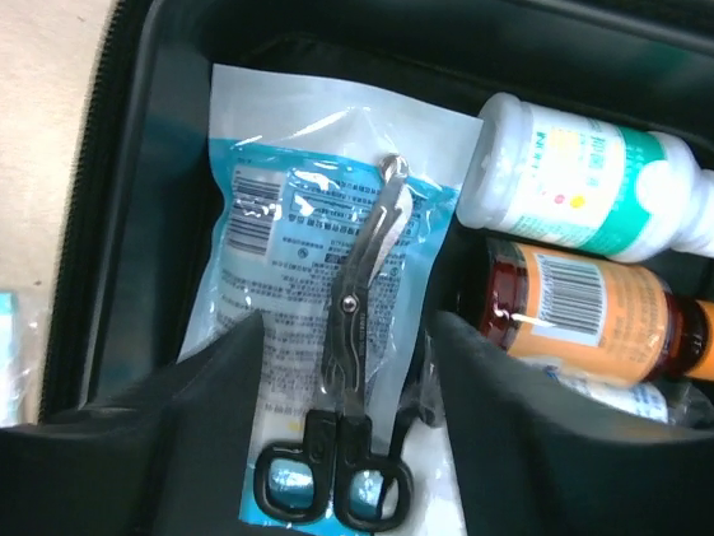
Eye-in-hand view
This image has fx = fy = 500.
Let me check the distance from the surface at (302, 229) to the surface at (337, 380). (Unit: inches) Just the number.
2.3
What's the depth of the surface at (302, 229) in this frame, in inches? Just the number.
6.9
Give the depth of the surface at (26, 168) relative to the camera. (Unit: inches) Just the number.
7.8
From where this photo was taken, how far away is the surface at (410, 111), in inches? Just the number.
6.7
